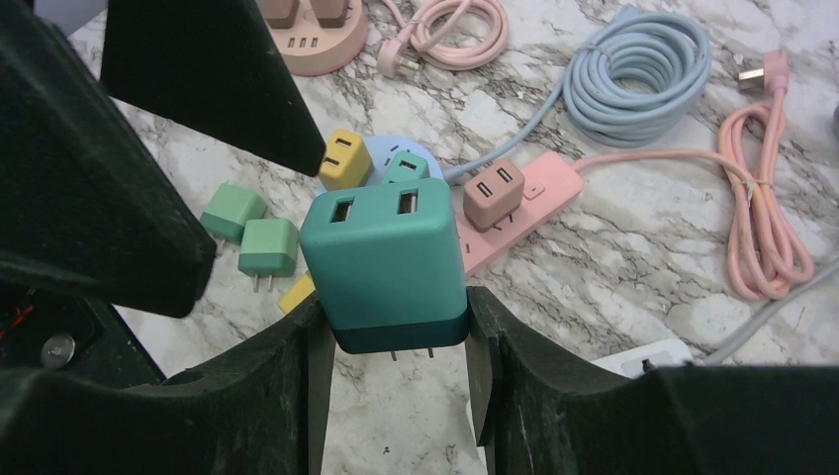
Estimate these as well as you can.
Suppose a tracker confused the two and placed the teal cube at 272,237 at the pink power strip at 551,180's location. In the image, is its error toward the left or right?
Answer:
right
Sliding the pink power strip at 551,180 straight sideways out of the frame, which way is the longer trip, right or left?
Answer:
left
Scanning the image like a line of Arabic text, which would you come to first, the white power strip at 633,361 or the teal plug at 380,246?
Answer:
the white power strip
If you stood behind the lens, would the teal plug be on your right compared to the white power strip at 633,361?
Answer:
no
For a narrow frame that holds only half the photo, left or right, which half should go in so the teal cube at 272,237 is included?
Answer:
left
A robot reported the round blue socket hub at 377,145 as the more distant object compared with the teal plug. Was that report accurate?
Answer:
yes
